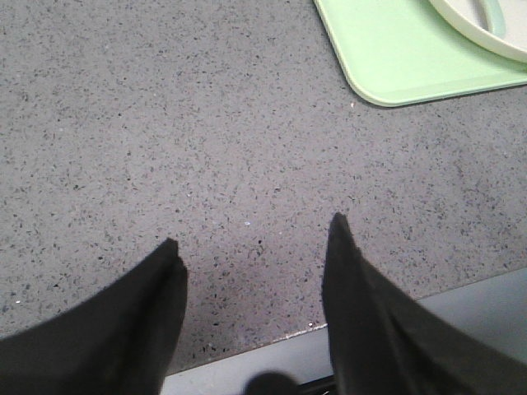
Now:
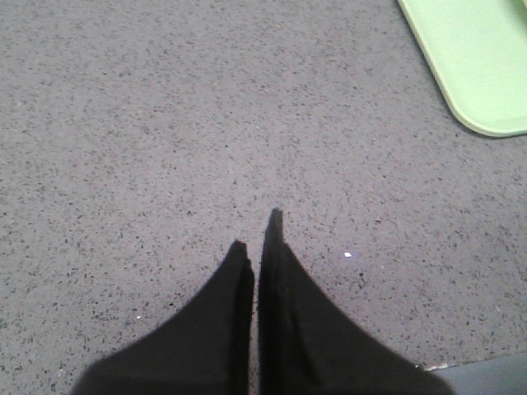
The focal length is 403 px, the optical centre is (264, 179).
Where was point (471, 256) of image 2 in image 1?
[361, 219]
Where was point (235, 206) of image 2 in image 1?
[129, 178]
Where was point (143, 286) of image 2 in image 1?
[23, 268]
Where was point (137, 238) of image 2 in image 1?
[15, 216]
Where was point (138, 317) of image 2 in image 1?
[18, 301]
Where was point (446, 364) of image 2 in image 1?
hidden
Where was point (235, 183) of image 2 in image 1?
[129, 154]
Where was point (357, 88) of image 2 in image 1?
[260, 57]
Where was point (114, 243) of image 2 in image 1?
out of view
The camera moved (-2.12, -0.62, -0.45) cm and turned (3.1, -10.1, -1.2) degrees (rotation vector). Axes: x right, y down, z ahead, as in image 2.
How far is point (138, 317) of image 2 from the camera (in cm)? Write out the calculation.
Same point in image 1: (18, 301)
Lens distortion: small
With the camera's turn undone = (18, 301) rotated by (-3.1, 10.1, 1.2) degrees = (101, 310)
Disparity in x = 101 - 138 = -37 px
Pixels from centre = 101 - 264 = -163 px
Depth = (focal length × move right - pixels from centre × move ahead) / disparity = (403 × (-2.12) - (-163) × (-0.45)) / (-37) = (-854.36 - 73.35) / (-37) = -927.71 / (-37) = 25.1 cm
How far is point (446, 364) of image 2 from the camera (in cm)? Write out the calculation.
Same point in image 1: hidden, so can't triangulate
Estimated depth ≈ 24.8 cm
